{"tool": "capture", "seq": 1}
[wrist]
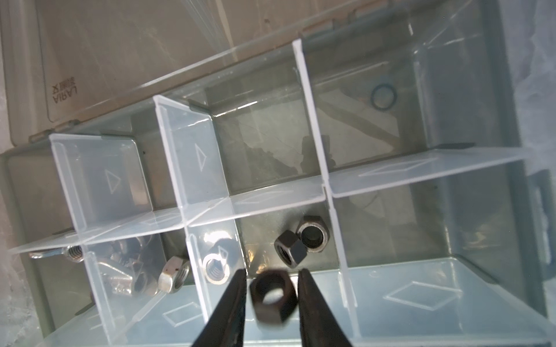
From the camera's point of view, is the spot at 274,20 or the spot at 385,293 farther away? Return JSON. {"result": "spot at 274,20"}
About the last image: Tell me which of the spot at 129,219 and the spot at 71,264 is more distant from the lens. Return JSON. {"result": "spot at 71,264"}
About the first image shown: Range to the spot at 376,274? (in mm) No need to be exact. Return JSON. {"result_mm": 126}
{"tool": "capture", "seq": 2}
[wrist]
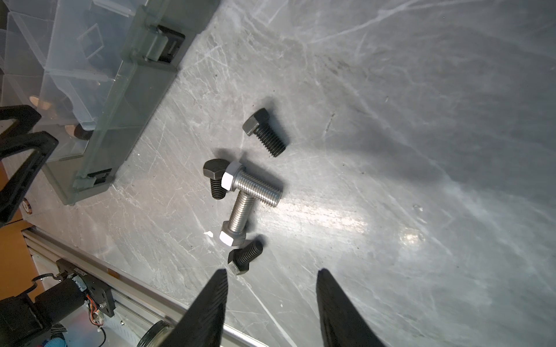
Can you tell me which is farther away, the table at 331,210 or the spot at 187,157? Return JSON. {"result": "spot at 187,157"}
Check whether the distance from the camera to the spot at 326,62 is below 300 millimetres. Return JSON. {"result": true}
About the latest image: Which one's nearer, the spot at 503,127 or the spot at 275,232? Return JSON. {"result": "spot at 503,127"}
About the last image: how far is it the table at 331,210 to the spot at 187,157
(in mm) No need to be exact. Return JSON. {"result_mm": 152}
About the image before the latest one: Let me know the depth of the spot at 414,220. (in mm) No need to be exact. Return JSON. {"result_mm": 127}
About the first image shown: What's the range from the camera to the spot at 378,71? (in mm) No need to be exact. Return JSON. {"result_mm": 122}
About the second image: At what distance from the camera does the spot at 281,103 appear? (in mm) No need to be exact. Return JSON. {"result_mm": 151}
